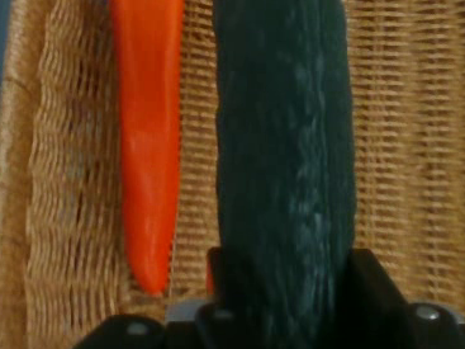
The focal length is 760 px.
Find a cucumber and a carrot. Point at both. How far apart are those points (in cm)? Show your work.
Cucumber: at (285, 102), depth: about 16.1 cm
Carrot: at (146, 76), depth: about 34.5 cm
Gap in the image plane: about 4.1 cm
Depth gap = 34.5 - 16.1 = 18.4 cm
Total distance = sqrt(gap in the image plane^2 + depth gap^2) = sqrt(4.1^2 + 18.4^2) = 18.9 cm
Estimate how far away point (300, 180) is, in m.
0.159
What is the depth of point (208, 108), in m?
0.382
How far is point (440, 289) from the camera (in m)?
0.354
